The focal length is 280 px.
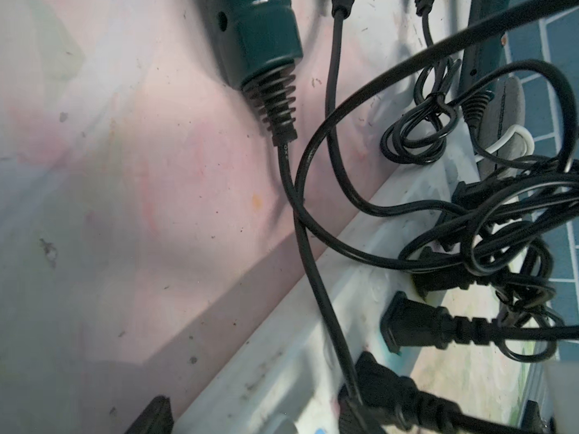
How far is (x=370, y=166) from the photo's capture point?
0.197 meters

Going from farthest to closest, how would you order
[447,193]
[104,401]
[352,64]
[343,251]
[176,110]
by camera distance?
[447,193] → [352,64] → [343,251] → [176,110] → [104,401]

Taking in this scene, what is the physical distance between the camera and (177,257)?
0.335 ft

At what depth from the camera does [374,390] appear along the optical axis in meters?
0.119

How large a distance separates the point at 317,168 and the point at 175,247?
9.0cm

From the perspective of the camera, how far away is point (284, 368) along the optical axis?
98 millimetres

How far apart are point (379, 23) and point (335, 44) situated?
0.080 metres

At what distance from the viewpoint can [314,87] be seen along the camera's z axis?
16.4 cm

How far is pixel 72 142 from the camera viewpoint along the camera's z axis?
8.4cm

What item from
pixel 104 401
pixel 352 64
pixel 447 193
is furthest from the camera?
pixel 447 193

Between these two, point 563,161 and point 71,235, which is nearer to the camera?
point 71,235

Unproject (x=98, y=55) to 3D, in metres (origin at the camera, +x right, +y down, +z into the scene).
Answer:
(-0.065, -0.051, 0.092)

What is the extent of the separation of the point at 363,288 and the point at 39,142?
136mm

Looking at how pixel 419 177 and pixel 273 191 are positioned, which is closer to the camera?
pixel 273 191

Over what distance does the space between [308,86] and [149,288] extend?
0.128 meters

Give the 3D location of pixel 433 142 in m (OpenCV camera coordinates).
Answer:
(0.096, -0.046, 0.204)

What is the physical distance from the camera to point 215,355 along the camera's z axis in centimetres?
10.8

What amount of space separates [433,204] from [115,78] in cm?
16.9

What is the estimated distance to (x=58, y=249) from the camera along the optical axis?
0.255ft

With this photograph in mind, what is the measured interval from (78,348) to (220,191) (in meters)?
0.073

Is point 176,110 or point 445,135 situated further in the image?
point 445,135

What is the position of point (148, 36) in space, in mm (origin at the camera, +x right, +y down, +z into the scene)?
(-54, -64, 104)

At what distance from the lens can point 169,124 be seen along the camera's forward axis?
0.106 meters
